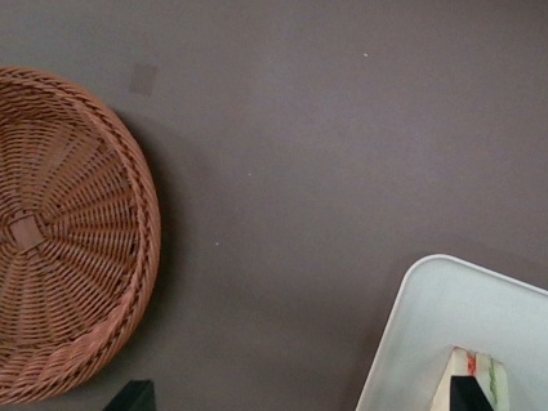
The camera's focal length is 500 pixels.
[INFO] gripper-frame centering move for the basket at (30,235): left by 28 centimeters, then down by 3 centimeters
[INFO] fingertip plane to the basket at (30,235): 31 centimeters
